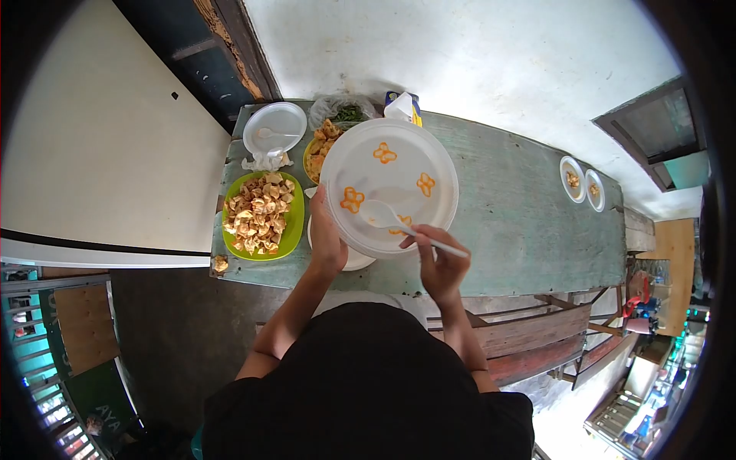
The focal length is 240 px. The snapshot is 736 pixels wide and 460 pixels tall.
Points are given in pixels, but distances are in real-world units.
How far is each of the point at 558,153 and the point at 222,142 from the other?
1351mm

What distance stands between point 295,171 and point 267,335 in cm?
47.2

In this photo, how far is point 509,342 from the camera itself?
86.3 cm

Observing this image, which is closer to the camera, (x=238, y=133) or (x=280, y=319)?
(x=280, y=319)

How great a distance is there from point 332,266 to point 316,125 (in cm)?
50.6

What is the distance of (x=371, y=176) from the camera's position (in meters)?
0.344

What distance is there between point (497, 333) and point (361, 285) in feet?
2.409

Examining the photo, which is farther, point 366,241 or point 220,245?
point 220,245

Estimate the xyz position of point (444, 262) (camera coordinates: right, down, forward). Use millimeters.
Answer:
(104, 31, 275)

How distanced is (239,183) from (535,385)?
2.527 m

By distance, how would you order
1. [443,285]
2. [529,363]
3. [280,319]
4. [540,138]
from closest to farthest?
1. [443,285]
2. [280,319]
3. [540,138]
4. [529,363]

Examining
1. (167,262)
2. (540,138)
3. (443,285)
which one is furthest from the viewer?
(540,138)

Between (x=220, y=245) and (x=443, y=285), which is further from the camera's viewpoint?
(x=220, y=245)

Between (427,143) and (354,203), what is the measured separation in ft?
0.480

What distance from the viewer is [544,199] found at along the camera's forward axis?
0.682 metres

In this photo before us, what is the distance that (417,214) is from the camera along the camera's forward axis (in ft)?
1.167

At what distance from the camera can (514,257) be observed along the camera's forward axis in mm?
657

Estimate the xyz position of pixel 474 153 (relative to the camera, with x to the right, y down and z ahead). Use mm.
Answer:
(383, -275, 679)

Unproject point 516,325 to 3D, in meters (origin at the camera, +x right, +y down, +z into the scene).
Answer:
(0.741, 0.417, 0.867)

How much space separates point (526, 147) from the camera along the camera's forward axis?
27.37 inches

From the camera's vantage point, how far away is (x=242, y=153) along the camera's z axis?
2.096ft

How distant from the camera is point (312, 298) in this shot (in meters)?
0.336

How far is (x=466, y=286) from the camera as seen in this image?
63.4cm
